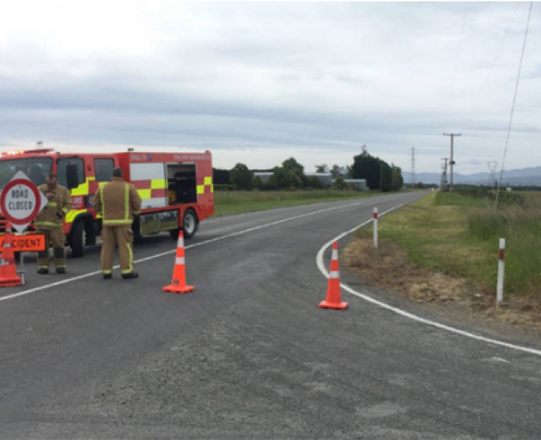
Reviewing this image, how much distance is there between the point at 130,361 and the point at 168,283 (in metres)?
4.71

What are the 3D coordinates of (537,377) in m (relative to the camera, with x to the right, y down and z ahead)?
(2.51, 1.48, 5.70)

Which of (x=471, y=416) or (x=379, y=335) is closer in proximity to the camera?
(x=471, y=416)

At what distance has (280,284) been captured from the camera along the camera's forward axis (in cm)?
1077

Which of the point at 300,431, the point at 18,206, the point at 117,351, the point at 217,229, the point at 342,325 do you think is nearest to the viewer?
the point at 300,431

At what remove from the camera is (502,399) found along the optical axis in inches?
200

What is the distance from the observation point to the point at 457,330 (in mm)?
7715

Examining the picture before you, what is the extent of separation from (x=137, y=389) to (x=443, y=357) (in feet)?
10.3

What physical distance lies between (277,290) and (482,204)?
25.6m

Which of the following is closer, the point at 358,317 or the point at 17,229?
the point at 358,317

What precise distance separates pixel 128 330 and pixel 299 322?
7.06ft

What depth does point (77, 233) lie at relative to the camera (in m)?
14.2

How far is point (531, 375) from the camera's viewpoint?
5.78m

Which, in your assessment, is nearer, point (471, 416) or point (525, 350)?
point (471, 416)

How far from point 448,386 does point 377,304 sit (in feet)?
12.9

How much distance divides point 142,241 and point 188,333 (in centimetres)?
1143

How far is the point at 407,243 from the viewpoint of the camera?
58.9 feet

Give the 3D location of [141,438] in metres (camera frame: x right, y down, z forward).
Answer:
(-0.89, 1.51, 4.20)

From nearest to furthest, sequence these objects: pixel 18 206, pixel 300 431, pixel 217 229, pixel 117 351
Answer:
pixel 300 431 < pixel 117 351 < pixel 18 206 < pixel 217 229

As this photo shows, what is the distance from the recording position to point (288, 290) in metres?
10.2

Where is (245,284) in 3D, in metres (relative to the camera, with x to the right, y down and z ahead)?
(-0.44, 1.13, 10.63)

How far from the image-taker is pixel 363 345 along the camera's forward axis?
22.2 ft

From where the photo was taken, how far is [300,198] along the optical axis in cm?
6425
